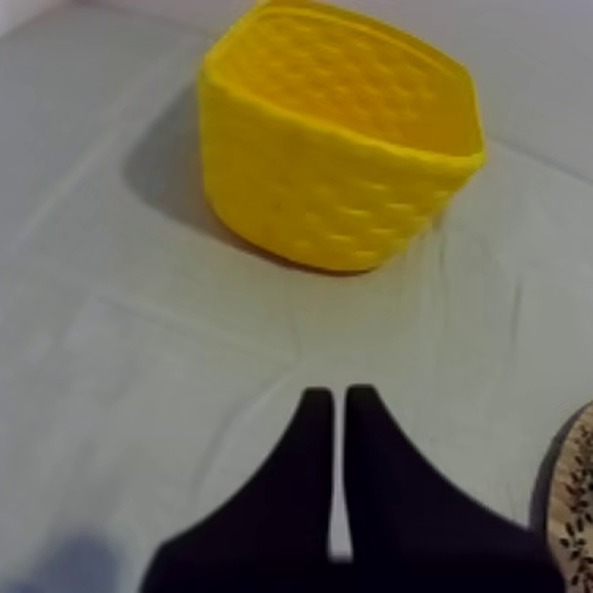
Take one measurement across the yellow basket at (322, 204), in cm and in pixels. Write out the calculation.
Actual size ≈ 18.0 cm
Edges: (197, 79), (453, 195)
Apparent size = sqrt((453 - 197)^2 + (195 - 79)^2) = 281 px
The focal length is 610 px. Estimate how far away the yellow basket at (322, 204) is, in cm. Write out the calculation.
Depth = focal length * actual size / apparent size = 610 * 18.0 / 281 = 39.1 cm
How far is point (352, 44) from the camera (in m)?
0.504
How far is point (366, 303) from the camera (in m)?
0.431
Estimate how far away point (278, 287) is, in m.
0.418
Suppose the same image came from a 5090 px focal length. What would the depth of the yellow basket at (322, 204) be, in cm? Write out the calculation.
Depth = focal length * actual size / apparent size = 5090 * 18.0 / 281 = 326.0 cm
